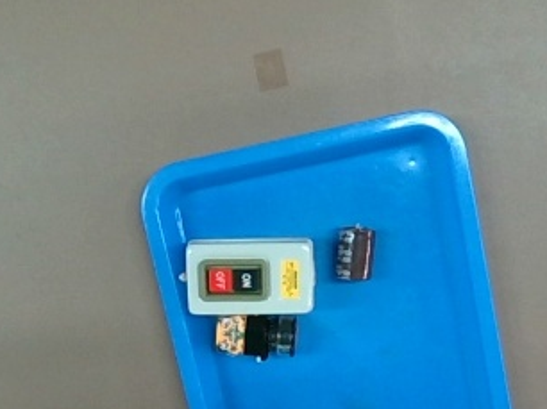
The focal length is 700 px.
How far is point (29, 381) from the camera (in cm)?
60.7
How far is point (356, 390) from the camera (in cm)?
60.5
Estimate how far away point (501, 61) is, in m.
0.562
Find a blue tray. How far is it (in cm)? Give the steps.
Position in the image: (394, 375)
Opposite edges: (177, 361), (491, 297)
Span in the image = √((491 − 177)² + (361 − 297)²) = 320 px
Physical span ≈ 26.1 cm
Distance = focal length × physical span / span in the image = 700 × 26.1 / 320 = 57.1 cm
